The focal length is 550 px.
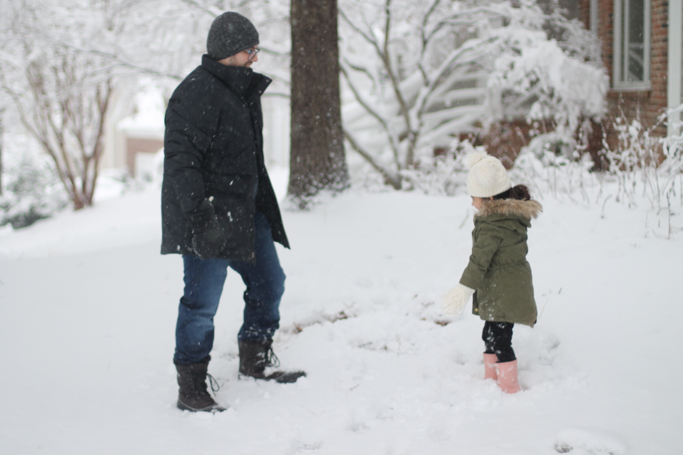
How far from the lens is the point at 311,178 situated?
565 cm

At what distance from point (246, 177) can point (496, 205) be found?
3.94 feet

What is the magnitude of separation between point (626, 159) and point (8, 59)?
41.0ft

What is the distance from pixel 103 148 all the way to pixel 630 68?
1326cm

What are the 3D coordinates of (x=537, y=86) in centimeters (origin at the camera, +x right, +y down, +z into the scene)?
(317, -227, 882)

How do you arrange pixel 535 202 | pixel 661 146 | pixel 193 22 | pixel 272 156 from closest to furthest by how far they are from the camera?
pixel 535 202 → pixel 661 146 → pixel 193 22 → pixel 272 156

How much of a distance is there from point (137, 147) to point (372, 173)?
27.4m

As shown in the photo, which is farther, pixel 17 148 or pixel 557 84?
pixel 17 148

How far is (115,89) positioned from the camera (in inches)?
583

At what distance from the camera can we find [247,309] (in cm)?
302

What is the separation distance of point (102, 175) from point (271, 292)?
29.6 meters

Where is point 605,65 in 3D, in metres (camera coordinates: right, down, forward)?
(4.43, -2.73, 9.18)

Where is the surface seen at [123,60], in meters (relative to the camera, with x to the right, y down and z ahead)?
(-3.44, -2.64, 8.64)

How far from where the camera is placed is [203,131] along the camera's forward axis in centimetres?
252

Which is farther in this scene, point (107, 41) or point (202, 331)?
point (107, 41)

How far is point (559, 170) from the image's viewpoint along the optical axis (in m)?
5.32

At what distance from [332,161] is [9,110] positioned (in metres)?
13.5

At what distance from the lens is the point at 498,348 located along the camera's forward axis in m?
2.62

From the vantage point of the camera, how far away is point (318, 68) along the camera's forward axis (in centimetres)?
559

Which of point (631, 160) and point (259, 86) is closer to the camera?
point (259, 86)

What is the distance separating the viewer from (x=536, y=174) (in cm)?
558

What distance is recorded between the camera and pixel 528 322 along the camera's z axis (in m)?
2.56

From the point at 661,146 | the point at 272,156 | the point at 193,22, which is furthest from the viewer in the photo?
the point at 272,156
